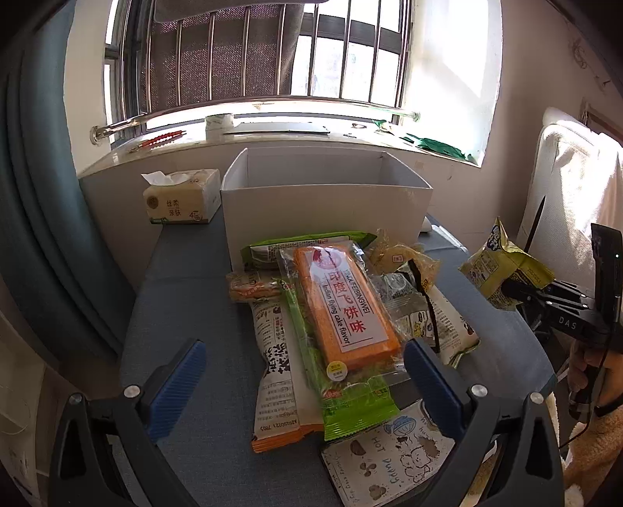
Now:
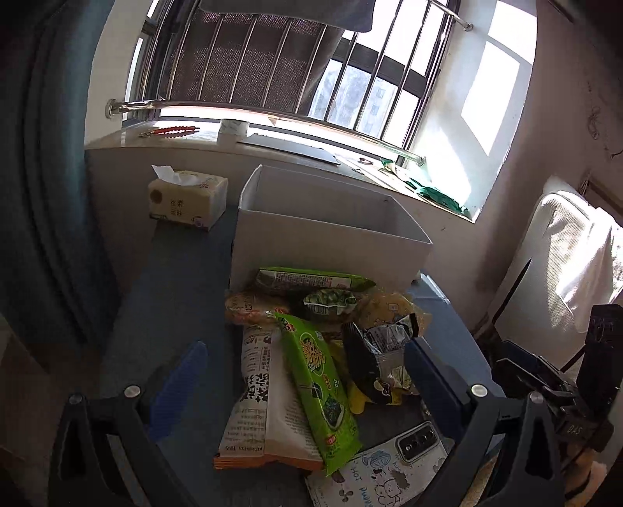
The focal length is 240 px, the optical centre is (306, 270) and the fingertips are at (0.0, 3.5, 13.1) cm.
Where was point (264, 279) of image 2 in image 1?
[259, 255]
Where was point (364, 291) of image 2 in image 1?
[366, 246]
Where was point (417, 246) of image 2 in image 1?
[416, 192]
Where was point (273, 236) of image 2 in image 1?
[260, 209]
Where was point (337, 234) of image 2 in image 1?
[324, 194]
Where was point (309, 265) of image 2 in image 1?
[305, 231]
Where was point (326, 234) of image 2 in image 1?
[314, 195]
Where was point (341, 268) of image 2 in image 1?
[337, 227]
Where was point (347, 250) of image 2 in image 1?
[340, 208]
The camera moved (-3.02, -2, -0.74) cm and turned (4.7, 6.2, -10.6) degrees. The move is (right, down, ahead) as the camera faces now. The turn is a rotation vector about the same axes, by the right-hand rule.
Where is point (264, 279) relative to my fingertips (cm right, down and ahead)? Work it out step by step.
In image 1: (259, 255)
Lens distortion: small
Corrected for the turn = (259, 255) rotated by (-4.7, -6.2, 10.6) degrees = (234, 263)
Parallax in x = 234 − 264 = -30 px
Pixels from centre = 234 − 306 = -72 px
Depth = (focal length × move right − pixels from centre × move ahead) ÷ parallax = (240 × (-3.02) − (-72) × (-0.74)) ÷ (-30) = (-724.8 − 53.28) ÷ (-30) = -778.08 ÷ (-30) = 25.9 cm
Right of the camera = (x − centre x) × depth ÷ focal length = (264 − 306) × 25.9 ÷ 240 = -4.5 cm
Down from the camera = (y − centre y) × depth ÷ focal length = (279 − 270) × 25.9 ÷ 240 = 1.0 cm
From the fingertips = (right, down, depth) − fingertips = (-4.5, 1.0, 25.9) − (0.0, 3.5, 13.1) = (-4.5, -2.5, 12.8) cm
Would the fingertips close on that exact spot? no
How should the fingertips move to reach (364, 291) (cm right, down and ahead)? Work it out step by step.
In image 1: (366, 246)
Lens distortion: small
Corrected for the turn = (366, 246) rotated by (-4.7, -6.2, 10.6) degrees = (341, 275)
Parallax in x = 341 − 364 = -23 px
Pixels from centre = 341 − 306 = 35 px
Depth = (focal length × move right − pixels from centre × move ahead) ÷ parallax = (240 × (-3.02) − 35 × (-0.74)) ÷ (-23) = (-724.8 − (-25.9)) ÷ (-23) = -698.9 ÷ (-23) = 30.4 cm
Right of the camera ≈ 7.5 cm
Down from the camera ≈ 2.7 cm
From the fingertips = (right, down, depth) − fingertips = (7.5, 2.7, 30.4) − (0.0, 3.5, 13.1) = (7.5, -0.8, 17.3) cm
Would the fingertips close on that exact spot? no
